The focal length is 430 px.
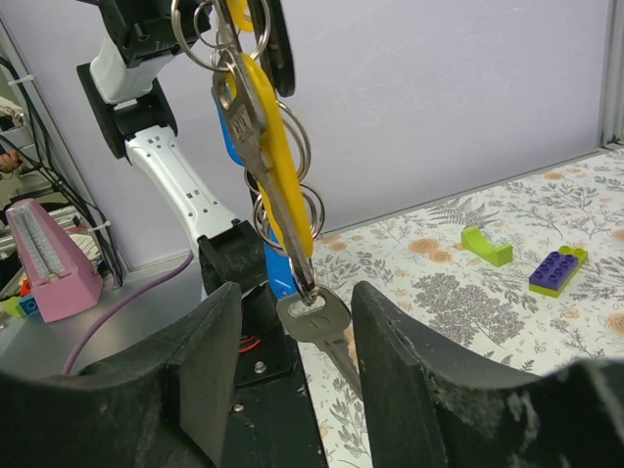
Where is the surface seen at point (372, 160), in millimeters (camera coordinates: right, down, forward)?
(117, -144, 831)

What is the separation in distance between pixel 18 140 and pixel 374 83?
2.000 ft

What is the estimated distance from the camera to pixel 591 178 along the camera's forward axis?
730 mm

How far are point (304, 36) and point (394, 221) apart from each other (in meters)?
0.351

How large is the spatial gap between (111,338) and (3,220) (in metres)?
0.978

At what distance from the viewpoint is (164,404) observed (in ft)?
0.203

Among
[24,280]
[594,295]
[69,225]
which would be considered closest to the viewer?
[594,295]

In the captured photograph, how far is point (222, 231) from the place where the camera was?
1.632 ft

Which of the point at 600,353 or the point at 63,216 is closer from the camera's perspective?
the point at 600,353

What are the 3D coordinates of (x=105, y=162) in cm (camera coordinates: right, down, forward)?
(-36.4, -12.7, 73.1)

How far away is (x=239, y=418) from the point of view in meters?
0.441

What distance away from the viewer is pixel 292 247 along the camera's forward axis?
14.9 cm

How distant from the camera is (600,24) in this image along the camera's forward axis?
0.798 meters

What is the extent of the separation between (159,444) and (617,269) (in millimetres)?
603

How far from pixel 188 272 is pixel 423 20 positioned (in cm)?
60.7

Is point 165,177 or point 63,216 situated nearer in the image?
point 165,177

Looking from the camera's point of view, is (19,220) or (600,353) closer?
(600,353)

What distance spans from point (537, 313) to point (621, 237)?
19.9 centimetres

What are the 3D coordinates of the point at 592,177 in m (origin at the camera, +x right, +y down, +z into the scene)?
(0.474, -0.095, 0.729)

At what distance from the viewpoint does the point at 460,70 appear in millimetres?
787

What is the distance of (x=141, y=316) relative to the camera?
2.197 ft

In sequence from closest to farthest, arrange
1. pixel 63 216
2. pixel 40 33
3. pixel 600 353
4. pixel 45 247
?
pixel 600 353, pixel 40 33, pixel 45 247, pixel 63 216

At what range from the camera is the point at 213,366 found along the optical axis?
0.093 meters
